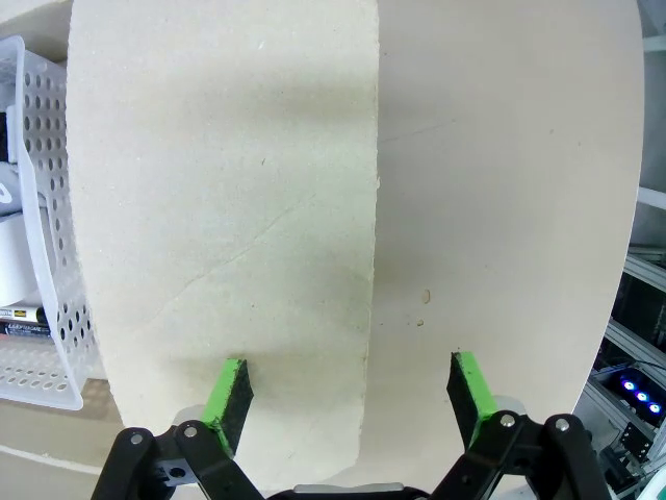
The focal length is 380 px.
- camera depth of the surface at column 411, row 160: 23.9 centimetres.
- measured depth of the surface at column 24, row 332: 23.5 centimetres.
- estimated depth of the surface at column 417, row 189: 24.6 centimetres.
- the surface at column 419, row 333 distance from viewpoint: 28.1 centimetres.
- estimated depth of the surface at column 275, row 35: 10.6 centimetres.
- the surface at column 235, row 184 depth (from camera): 12.2 centimetres.
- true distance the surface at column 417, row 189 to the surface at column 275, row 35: 16.0 centimetres.
